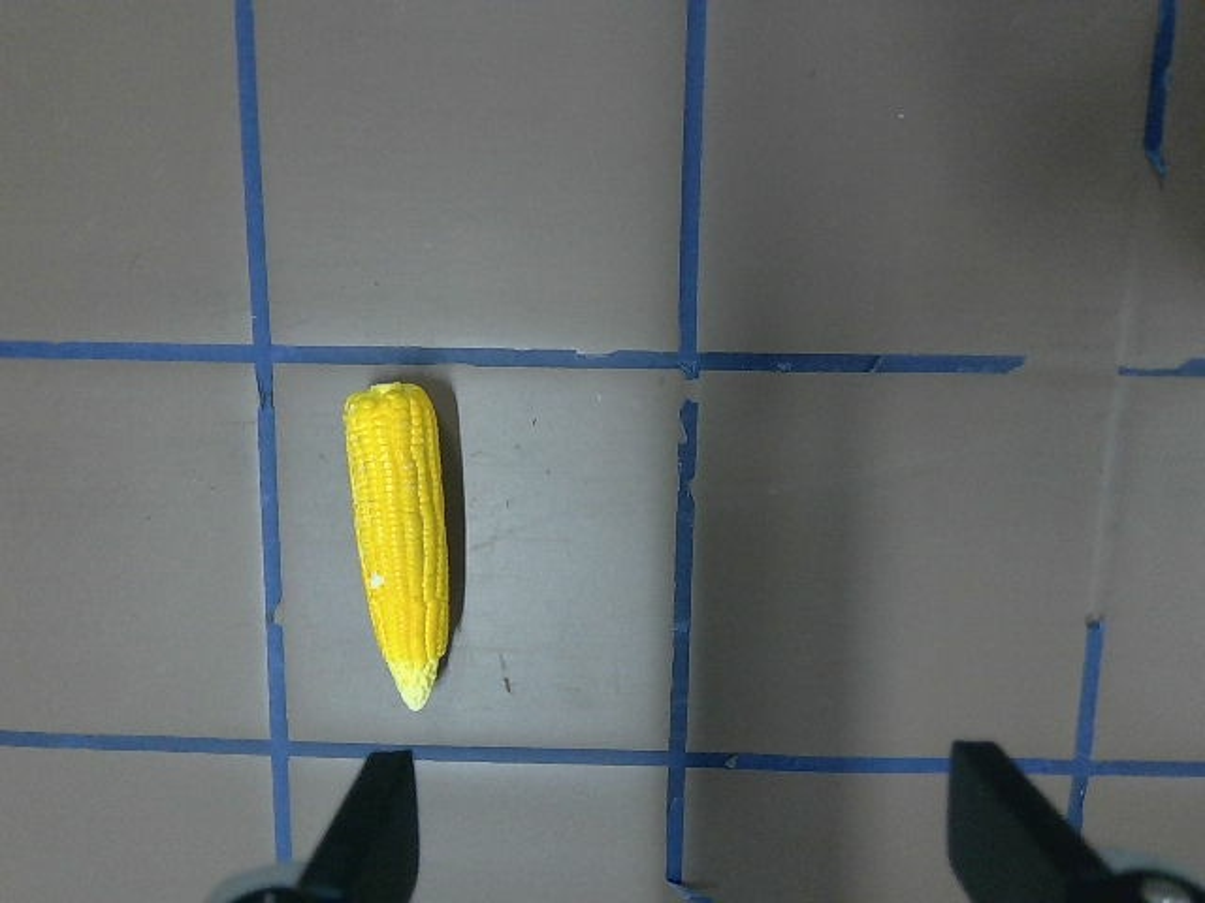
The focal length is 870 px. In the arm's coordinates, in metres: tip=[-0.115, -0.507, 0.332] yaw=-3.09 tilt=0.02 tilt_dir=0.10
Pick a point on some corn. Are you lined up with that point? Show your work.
Corn: pixel (390, 427)
Where the gripper would land: (643, 487)
Error right in the picture ≈ -0.132 m
Error up in the picture ≈ 0.041 m
Picture right, in the arm's axes = (cos(yaw), sin(yaw)) = (cos(-3.09), sin(-3.09)) = (-0.999, -0.052)
Picture up, in the arm's axes = (-sin(yaw), cos(yaw)) = (0.052, -0.999)
Move = error right * picture right + error up * picture up = -0.132 * (-0.999, -0.052) + 0.041 * (0.052, -0.999) = (0.134, -0.034) m
Goal = tip + move = (-0.115, -0.507) + (0.134, -0.034) = (0.019, -0.541) m
Distance to move = sqrt(0.134^2 + (-0.034)^2) = 0.138 m
Lined up (within 0.02 m)? 0.138 >= 0.02, so no
